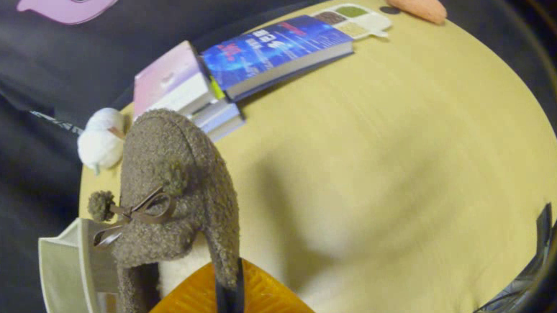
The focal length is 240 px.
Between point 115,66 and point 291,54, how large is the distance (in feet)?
1.947

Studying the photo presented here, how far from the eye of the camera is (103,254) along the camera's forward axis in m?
0.200

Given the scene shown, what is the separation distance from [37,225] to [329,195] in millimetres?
784

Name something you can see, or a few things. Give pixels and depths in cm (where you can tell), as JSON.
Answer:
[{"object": "pale storage box", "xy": [72, 281], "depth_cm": 23.2}, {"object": "sample card", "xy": [360, 19], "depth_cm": 44.7}, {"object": "brown fuzzy shoe", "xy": [173, 195]}, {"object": "white plush", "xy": [101, 141], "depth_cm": 43.4}, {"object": "yellow table", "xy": [399, 195], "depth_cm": 28.1}]

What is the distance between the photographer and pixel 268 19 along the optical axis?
66.9 cm

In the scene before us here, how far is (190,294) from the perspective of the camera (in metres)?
0.087

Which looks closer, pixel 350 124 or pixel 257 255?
pixel 257 255

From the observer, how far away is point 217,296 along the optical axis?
87 mm

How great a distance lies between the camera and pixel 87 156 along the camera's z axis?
42.5cm

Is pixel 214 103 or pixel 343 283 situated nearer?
pixel 343 283

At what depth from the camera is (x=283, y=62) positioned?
0.382m

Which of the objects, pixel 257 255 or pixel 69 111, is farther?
pixel 69 111

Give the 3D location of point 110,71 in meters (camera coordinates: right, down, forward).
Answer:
(-0.533, -0.346, 0.591)

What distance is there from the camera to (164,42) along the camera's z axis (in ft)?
1.976

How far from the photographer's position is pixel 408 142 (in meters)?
0.308

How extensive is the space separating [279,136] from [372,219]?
203mm

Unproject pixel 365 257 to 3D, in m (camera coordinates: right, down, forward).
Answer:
(0.117, 0.140, 0.259)

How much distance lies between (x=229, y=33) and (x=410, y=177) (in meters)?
0.705
